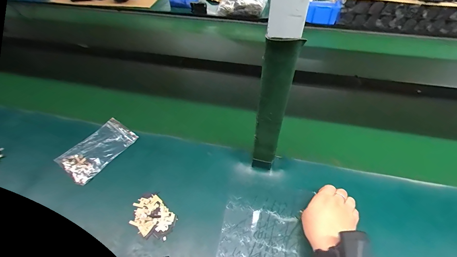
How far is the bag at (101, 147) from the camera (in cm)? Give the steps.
Opposite edges: (68, 173), (124, 125)
Physical span ~ 15.7 cm
Span in pixels = sqrt((124 - 68)**2 + (173 - 125)**2) = 74 px
Focal length ~ 230 px
Distance from the camera = focal length * physical span / span in pixels = 230 * 15.7 / 74 = 48.8 cm
